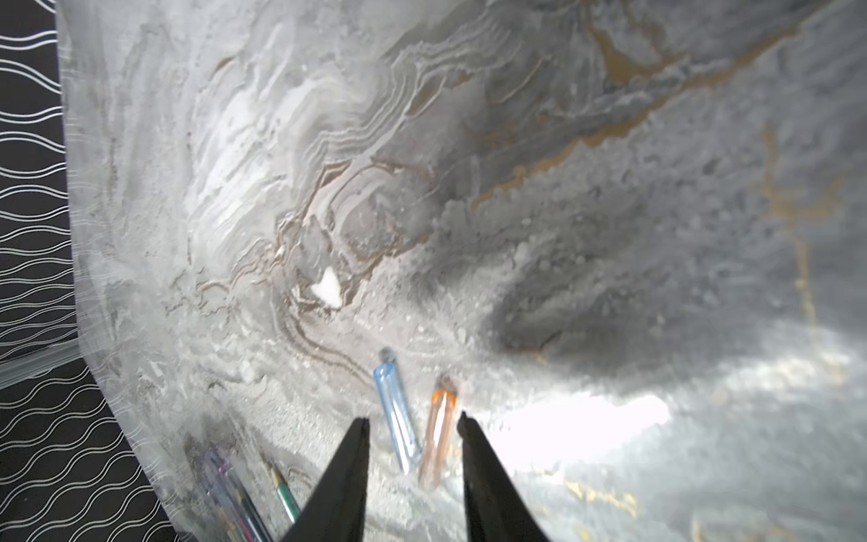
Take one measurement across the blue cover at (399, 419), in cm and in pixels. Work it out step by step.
Physical span ≈ 5.9 cm
Endpoints: (380, 352), (413, 467)
Span in the image = √((413 - 380)² + (467 - 352)²) = 120 px
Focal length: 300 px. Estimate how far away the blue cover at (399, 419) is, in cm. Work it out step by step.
Depth = focal length · physical span / span in the image = 300 · 5.9 / 120 = 14.8 cm
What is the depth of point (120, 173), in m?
0.26
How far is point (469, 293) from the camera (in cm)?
10.8
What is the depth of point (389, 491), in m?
0.17
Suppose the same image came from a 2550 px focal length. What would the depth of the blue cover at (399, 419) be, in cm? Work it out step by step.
Depth = focal length · physical span / span in the image = 2550 · 5.9 / 120 = 125.4 cm
